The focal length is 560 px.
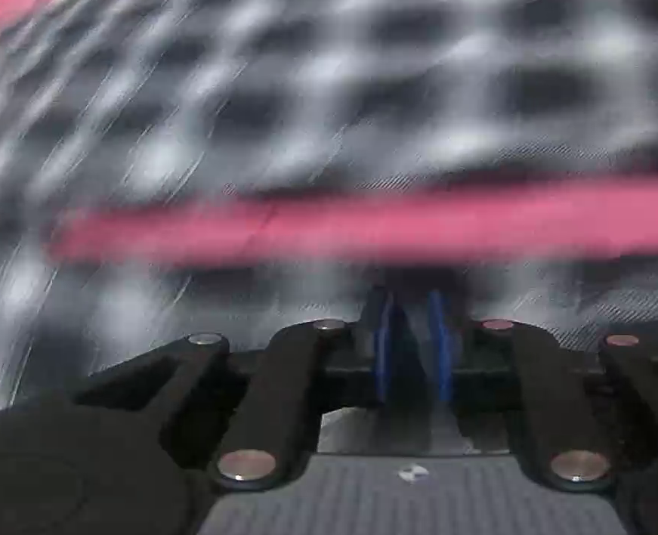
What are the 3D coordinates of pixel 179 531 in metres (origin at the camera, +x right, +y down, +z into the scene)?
(-0.016, 0.027, 0.053)

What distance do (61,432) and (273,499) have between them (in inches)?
1.18

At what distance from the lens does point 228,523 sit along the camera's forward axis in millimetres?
55

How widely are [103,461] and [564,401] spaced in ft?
0.201

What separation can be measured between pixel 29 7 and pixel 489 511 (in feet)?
1.403

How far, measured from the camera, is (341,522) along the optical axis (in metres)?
0.055

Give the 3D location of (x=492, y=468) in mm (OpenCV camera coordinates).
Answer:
(18, 24, 63)

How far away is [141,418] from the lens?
72 mm

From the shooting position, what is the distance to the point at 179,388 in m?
0.081

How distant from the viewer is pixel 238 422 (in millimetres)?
74

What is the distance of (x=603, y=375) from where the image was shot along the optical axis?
84 mm

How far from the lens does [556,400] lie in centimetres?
7.4

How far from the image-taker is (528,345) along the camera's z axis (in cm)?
9.4

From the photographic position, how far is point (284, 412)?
0.249 feet

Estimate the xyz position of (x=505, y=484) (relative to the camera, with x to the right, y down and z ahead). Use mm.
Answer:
(19, 25, 58)

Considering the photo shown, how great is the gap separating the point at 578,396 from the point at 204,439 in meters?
0.055
